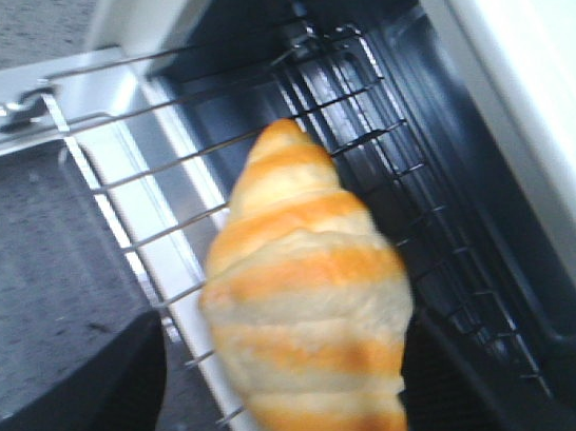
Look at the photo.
The estimated depth of pixel (30, 377) from the camera is 22.2 cm.
The estimated depth of pixel (276, 154) from the camera is 19.3 cm.
The estimated depth of pixel (551, 203) from the camera is 11.6 cm.
The estimated depth of pixel (170, 135) from the camera is 24.3 cm.
The estimated depth of pixel (117, 57) from the camera is 24.2 cm.
